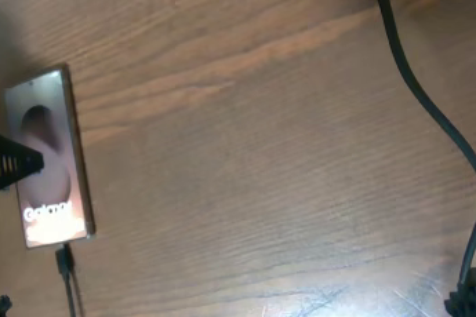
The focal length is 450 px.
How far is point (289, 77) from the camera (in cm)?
35.9
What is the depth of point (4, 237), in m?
0.45
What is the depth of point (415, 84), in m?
0.33
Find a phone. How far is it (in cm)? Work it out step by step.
Position in the image: (51, 192)
Edge pixels: (34, 79), (60, 241)
Span in pixels = sqrt((60 - 34)**2 + (241 - 79)**2) = 164 px
Real span ~ 15.8 cm
Distance from the camera = focal length * real span / span in pixels = 450 * 15.8 / 164 = 43.4 cm
